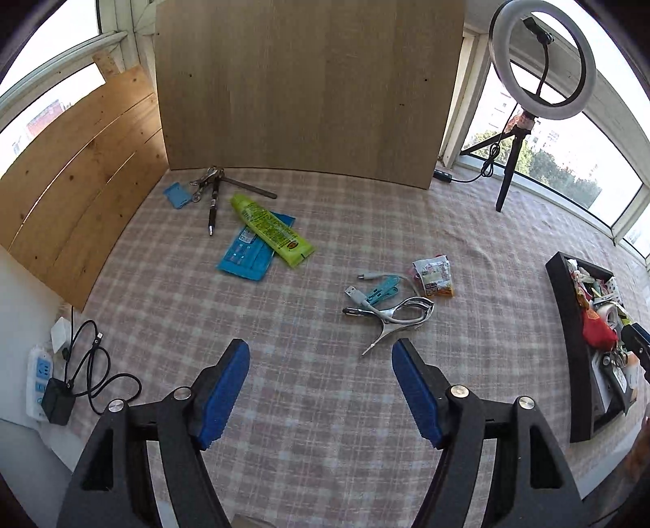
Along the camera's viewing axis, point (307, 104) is three hundred forty millimetres out.
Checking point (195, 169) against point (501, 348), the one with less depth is point (501, 348).
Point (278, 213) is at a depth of three hundred seventy-two millimetres.
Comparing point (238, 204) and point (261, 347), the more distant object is point (238, 204).
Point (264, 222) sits three hundred forty-three millimetres from the camera.
